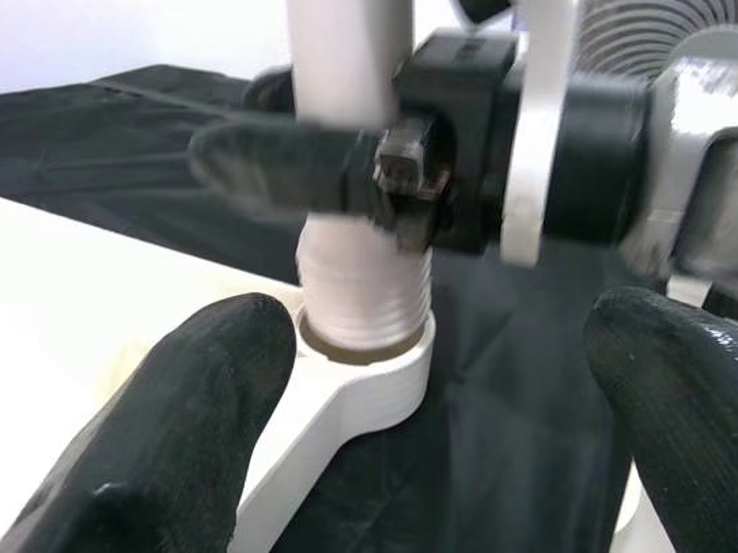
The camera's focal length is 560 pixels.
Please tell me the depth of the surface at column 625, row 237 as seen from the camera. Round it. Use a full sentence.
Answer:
The depth of the surface at column 625, row 237 is 0.14 m.
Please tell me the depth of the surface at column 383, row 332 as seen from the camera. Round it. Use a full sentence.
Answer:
The depth of the surface at column 383, row 332 is 0.24 m.
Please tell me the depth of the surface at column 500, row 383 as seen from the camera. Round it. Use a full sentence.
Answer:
The depth of the surface at column 500, row 383 is 0.28 m.
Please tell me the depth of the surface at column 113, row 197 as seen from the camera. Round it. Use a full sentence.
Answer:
The depth of the surface at column 113, row 197 is 0.45 m.
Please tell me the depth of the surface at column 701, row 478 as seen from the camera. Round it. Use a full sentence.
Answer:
The depth of the surface at column 701, row 478 is 0.07 m.
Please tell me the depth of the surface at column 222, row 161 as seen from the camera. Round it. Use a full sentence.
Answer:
The depth of the surface at column 222, row 161 is 0.15 m.
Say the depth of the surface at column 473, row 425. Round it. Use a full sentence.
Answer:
In this image, the depth of the surface at column 473, row 425 is roughly 0.26 m.
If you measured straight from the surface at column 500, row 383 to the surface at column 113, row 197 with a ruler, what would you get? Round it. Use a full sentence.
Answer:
The vector from the surface at column 500, row 383 to the surface at column 113, row 197 has a length of 0.34 m.
